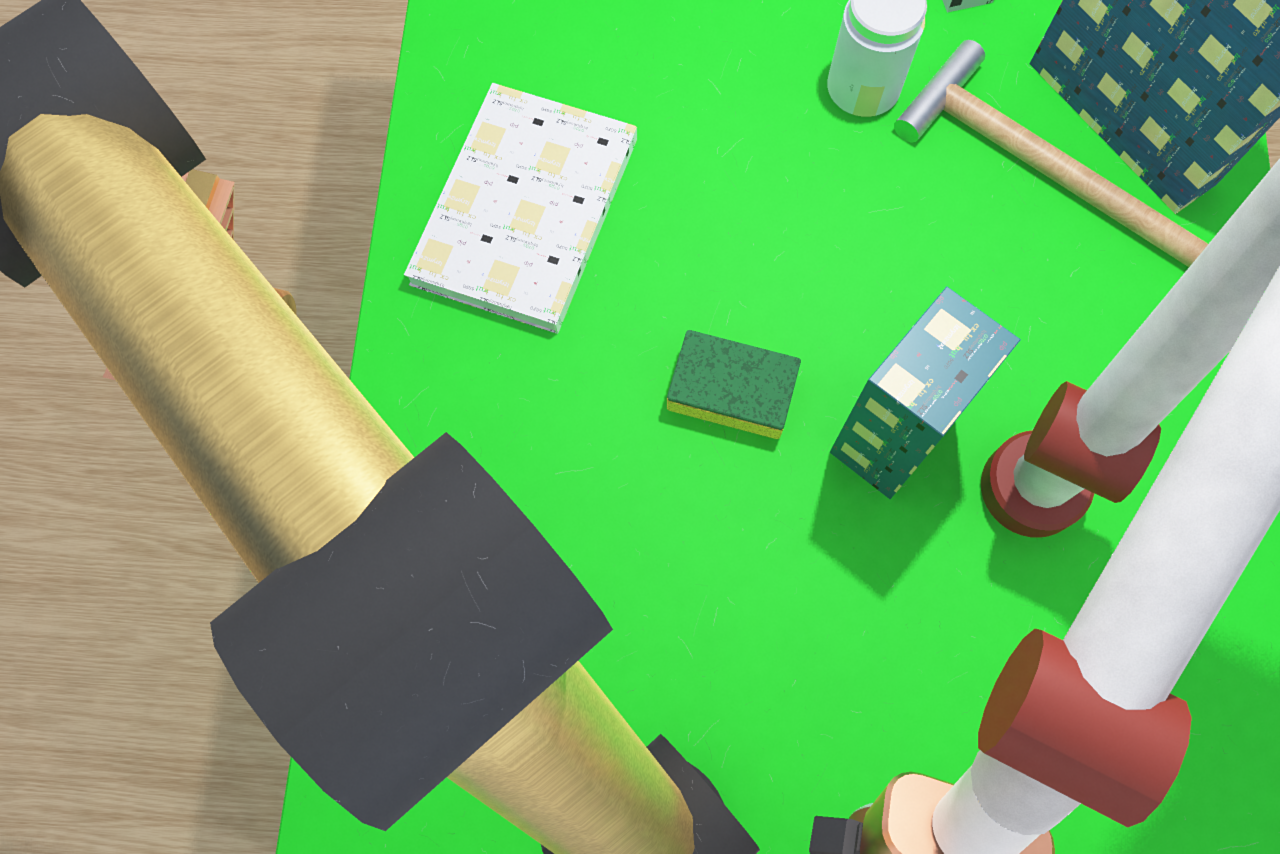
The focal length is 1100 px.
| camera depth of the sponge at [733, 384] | 915 millimeters |
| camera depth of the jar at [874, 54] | 937 millimeters |
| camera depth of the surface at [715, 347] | 925 millimeters |
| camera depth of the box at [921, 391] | 757 millimeters |
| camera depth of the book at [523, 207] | 979 millimeters |
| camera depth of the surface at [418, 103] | 1039 millimeters |
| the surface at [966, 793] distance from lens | 565 millimeters |
